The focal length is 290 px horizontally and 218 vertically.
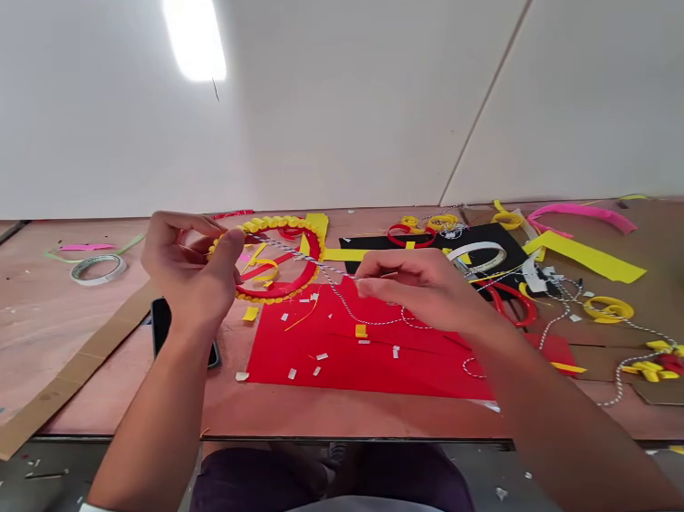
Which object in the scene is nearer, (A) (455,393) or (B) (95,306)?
(A) (455,393)

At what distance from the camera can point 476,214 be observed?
68.0 centimetres

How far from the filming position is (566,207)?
699 millimetres

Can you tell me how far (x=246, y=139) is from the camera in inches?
20.98

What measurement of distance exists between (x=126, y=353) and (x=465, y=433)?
43.2 cm

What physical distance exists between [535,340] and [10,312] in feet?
2.639

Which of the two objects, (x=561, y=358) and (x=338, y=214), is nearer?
(x=561, y=358)

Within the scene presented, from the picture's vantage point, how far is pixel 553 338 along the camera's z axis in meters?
0.422

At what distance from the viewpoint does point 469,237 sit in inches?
23.70

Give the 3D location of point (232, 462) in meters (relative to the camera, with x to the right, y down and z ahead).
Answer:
(-0.220, 0.561, 0.500)

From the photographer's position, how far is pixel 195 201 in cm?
62.4

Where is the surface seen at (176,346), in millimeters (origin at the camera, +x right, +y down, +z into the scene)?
(-137, 100, 211)

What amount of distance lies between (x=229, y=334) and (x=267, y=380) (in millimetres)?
103

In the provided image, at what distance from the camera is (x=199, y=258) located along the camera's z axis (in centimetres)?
24.1

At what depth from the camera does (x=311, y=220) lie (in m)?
0.632

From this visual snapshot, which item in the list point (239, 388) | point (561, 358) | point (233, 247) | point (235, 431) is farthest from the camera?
point (561, 358)

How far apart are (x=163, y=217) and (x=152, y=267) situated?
0.168 ft

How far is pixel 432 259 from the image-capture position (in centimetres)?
24.3

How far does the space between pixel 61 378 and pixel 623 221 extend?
995 mm

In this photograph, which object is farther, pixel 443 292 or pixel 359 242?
pixel 359 242

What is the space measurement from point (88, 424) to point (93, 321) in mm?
195

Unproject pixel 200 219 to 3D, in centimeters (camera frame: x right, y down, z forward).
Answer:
(-10.9, -3.7, 21.1)

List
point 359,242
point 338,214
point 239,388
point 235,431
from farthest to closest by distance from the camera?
point 338,214
point 359,242
point 239,388
point 235,431
